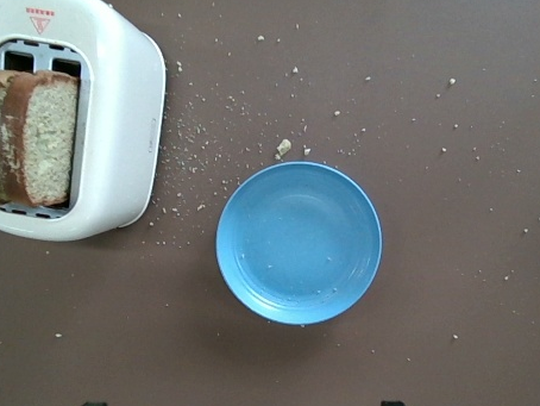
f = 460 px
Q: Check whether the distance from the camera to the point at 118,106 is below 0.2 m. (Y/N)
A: N
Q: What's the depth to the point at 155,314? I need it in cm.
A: 58.4 cm
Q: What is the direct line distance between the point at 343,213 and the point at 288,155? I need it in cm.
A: 9.6 cm
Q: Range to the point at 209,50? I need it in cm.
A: 55.3 cm
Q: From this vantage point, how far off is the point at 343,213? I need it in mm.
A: 555 mm
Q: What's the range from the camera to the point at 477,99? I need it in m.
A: 0.550 m
